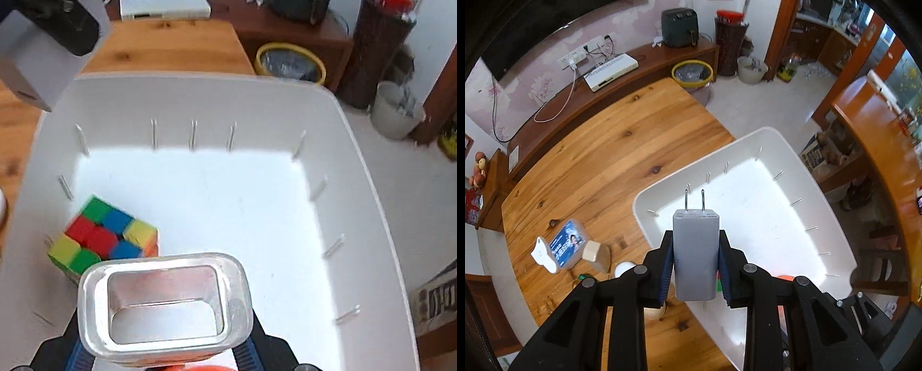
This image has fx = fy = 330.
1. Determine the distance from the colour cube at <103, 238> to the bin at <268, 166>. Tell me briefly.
Somewhere around 0.186 metres.
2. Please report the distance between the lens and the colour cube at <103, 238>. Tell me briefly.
Depth: 0.201 metres.
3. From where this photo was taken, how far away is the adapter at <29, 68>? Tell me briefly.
Looks like 0.110 metres.
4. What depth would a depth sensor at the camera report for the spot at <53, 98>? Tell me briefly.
About 0.130 metres from the camera.
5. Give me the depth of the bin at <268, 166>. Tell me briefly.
The depth is 0.332 metres.
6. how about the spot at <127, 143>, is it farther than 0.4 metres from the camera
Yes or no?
No.
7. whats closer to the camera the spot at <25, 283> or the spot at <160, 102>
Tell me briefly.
The spot at <25, 283>, it seems.
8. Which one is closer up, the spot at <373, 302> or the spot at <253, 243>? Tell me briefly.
The closer one is the spot at <373, 302>.
